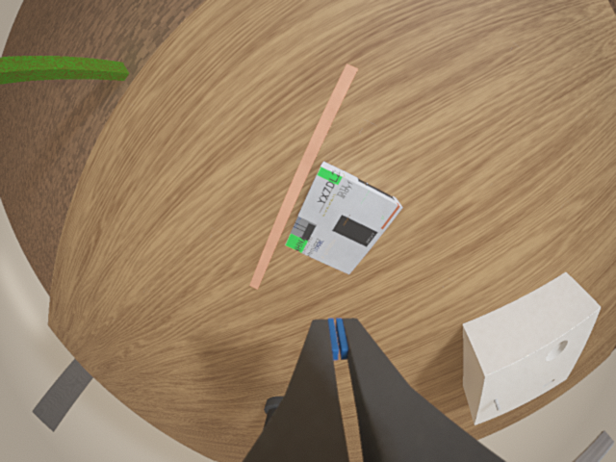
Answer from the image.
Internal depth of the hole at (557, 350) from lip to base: 0.008 m
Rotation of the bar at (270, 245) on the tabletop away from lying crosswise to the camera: 66°
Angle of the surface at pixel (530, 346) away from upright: 1°
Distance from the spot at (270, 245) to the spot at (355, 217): 0.084 m
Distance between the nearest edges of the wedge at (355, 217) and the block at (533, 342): 0.161 m
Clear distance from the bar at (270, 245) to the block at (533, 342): 0.235 m
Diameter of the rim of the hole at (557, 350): 0.033 m
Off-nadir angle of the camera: 25°
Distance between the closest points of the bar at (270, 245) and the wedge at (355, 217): 0.007 m
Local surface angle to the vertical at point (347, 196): 73°
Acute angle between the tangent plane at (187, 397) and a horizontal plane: 0°
